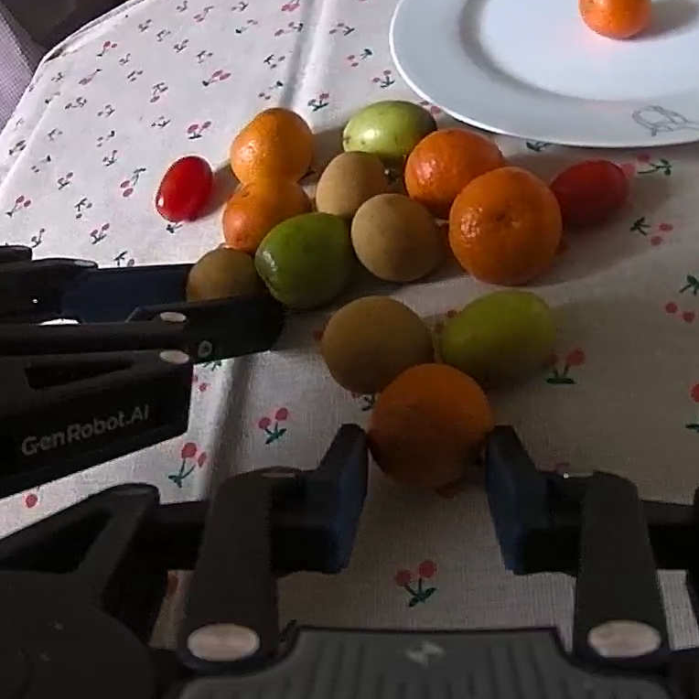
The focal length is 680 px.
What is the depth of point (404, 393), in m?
0.144
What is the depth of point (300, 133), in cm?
25.2
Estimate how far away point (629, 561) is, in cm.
7.1
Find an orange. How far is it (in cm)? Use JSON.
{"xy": [428, 424], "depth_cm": 14.0}
